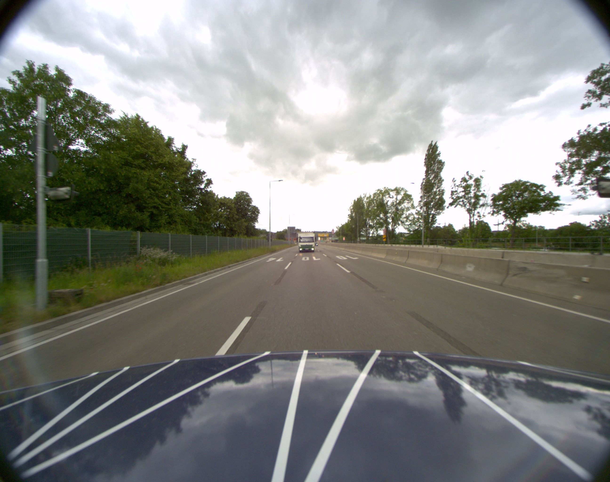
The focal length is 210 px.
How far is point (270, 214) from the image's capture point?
3382 cm

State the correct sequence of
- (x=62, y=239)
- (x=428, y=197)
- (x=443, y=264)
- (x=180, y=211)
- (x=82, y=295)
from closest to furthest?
1. (x=82, y=295)
2. (x=62, y=239)
3. (x=443, y=264)
4. (x=180, y=211)
5. (x=428, y=197)

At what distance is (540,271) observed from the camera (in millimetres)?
5609

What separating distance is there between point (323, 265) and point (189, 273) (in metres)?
8.18

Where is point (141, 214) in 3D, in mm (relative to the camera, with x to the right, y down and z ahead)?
(-12848, -2276, 16737)

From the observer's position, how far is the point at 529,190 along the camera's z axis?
25.0 m

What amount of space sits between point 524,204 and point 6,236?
39104mm

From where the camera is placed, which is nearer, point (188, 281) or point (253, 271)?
point (188, 281)

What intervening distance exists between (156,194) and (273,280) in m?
15.9

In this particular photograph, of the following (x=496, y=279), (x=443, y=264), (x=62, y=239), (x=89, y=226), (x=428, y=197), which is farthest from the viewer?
(x=428, y=197)

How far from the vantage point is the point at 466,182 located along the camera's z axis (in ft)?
110

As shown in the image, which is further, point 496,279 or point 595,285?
point 496,279

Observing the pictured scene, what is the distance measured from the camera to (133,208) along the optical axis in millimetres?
17012

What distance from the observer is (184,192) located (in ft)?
74.2

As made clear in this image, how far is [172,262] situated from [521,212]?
116ft

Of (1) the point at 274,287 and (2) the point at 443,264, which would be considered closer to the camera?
(1) the point at 274,287

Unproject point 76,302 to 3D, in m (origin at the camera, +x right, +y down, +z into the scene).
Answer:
(-5.55, 1.42, 5.18)

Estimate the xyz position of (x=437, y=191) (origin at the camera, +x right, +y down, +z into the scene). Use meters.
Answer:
(24.08, -9.41, 39.23)

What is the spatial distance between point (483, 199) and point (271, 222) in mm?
33636

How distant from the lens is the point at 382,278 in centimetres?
912

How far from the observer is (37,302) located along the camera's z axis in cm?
550

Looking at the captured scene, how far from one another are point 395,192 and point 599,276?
5735 centimetres

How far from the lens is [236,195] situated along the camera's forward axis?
51366 millimetres
